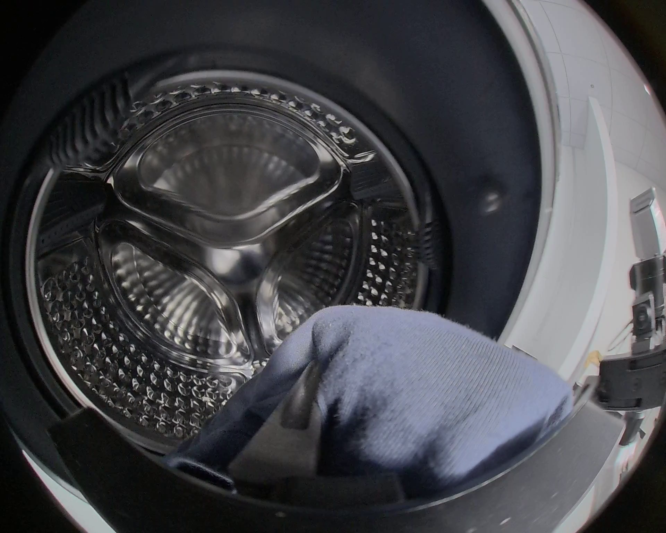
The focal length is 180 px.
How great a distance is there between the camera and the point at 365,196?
0.305m

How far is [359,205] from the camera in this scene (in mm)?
340

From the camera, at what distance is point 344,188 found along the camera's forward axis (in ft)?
1.018

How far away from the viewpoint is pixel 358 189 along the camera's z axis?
299 mm

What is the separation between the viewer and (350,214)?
0.347 metres
